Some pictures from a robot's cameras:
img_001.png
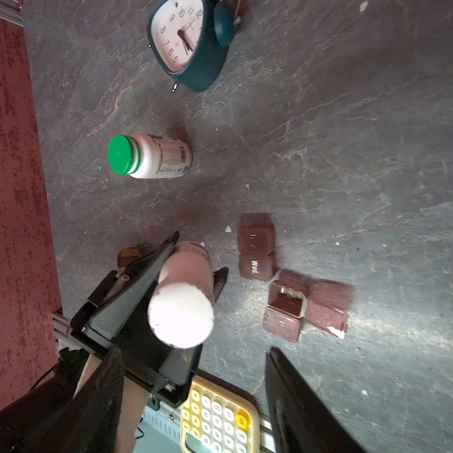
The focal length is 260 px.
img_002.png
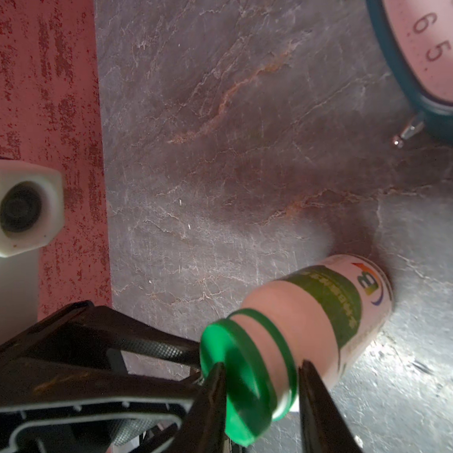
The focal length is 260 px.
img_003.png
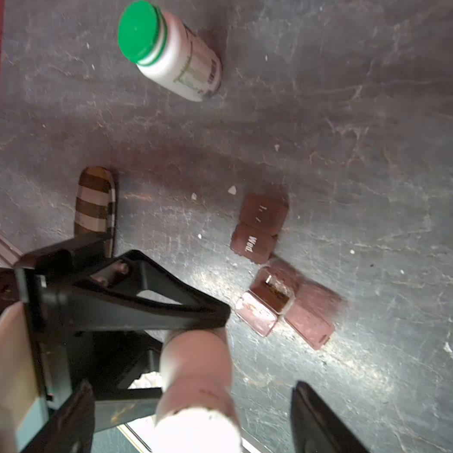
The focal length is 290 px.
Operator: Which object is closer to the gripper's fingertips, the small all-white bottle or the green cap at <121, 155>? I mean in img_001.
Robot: small all-white bottle
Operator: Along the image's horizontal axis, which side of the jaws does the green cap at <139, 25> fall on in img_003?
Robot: left
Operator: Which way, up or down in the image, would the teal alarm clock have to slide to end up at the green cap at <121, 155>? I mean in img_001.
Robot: down
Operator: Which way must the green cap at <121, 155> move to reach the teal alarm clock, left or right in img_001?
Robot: right
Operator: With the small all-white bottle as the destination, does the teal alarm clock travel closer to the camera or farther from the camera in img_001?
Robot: closer
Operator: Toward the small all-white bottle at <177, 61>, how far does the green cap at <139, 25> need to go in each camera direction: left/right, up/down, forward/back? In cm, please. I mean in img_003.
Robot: 2.8 to the right, then 1.5 down, then 1.9 forward
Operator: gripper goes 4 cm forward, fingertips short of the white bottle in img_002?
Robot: No.
